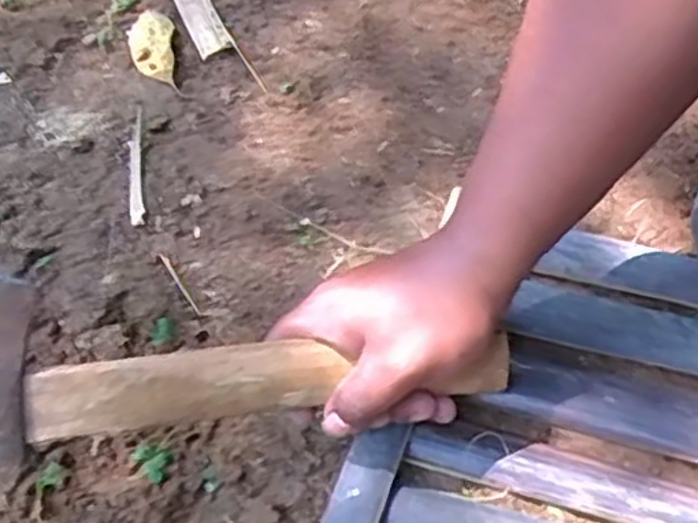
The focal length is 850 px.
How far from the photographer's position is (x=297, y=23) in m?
0.664

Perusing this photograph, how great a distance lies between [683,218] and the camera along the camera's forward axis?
0.522 metres

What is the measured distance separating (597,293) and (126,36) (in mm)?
422

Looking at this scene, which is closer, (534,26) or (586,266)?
(534,26)

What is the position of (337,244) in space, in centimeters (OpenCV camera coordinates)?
(-0.6, -1.1, 56.1)

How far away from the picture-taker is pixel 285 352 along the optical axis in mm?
424

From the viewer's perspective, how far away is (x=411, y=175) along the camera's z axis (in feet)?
1.892

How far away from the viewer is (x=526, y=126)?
37.3 centimetres

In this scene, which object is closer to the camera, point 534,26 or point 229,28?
point 534,26

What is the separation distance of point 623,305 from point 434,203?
14.3cm

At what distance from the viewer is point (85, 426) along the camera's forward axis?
1.353 feet

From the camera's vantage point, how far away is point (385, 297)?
0.408 metres

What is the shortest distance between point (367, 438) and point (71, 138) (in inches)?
13.06

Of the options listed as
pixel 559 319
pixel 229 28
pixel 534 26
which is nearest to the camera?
pixel 534 26

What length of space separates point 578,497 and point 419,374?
0.379 ft

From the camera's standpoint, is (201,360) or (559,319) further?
(559,319)

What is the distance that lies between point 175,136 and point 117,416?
265mm

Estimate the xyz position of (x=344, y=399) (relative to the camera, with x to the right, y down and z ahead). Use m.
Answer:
(-0.001, 0.068, 0.420)

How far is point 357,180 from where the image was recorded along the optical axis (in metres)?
0.578

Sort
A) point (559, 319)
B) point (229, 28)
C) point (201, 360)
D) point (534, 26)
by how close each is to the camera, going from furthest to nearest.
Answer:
point (229, 28) > point (559, 319) > point (201, 360) > point (534, 26)

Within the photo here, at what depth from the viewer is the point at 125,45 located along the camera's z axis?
688mm

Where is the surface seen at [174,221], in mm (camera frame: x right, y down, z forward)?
(-115, -26, 591)

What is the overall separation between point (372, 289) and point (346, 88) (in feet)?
0.814
